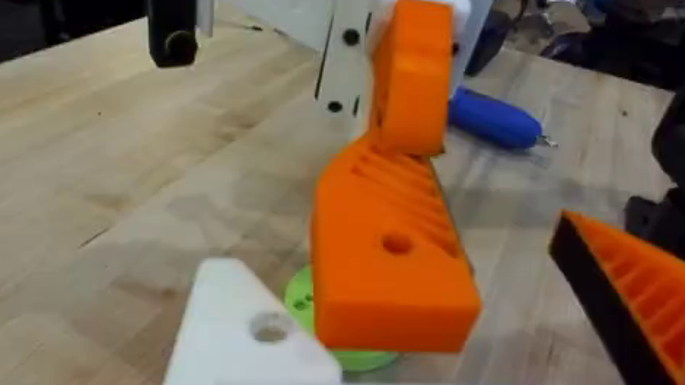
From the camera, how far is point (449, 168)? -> ~22.2 inches
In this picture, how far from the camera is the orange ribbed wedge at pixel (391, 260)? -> ~5.0 inches
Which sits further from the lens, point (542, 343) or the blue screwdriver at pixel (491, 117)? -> the blue screwdriver at pixel (491, 117)
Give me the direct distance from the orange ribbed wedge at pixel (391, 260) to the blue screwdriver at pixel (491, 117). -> ~19.8 inches
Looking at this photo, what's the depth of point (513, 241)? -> ~18.8 inches
